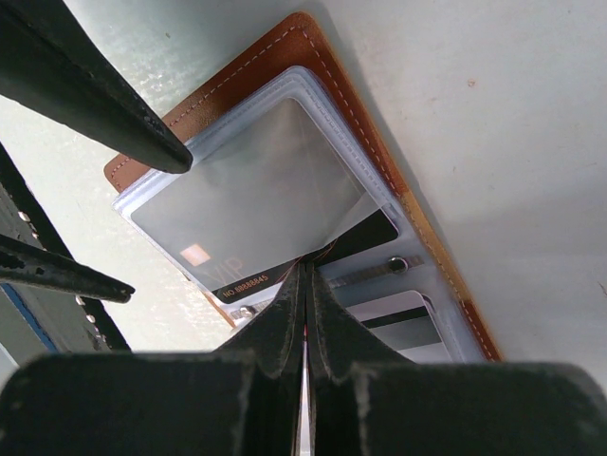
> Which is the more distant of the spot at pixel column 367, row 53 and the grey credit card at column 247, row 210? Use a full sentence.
Between the spot at pixel column 367, row 53 and the grey credit card at column 247, row 210, the one lying at greater depth is the grey credit card at column 247, row 210.
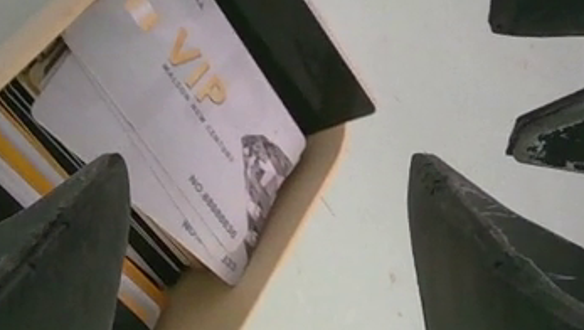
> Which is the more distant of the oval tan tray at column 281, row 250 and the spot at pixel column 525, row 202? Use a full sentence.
Between the oval tan tray at column 281, row 250 and the spot at pixel column 525, row 202, the one lying at greater depth is the spot at pixel column 525, row 202.
